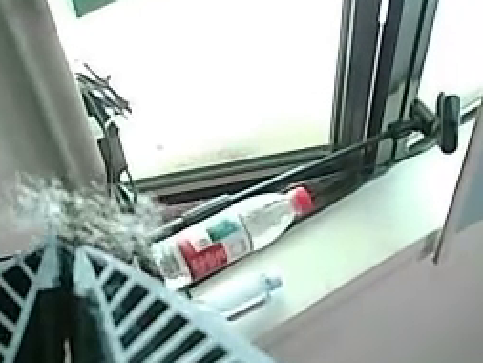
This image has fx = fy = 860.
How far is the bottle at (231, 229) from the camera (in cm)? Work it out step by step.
True size ~ 5.5 cm
Edges: (223, 211), (244, 254)
Apparent size = sqrt((244 - 223)**2 + (254 - 211)**2) = 48 px
Distance from the camera = focal length * true size / apparent size = 860 * 5.5 / 48 = 98.5 cm
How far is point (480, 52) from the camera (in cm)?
95.4
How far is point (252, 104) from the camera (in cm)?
94.6
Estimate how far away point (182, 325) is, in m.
0.109
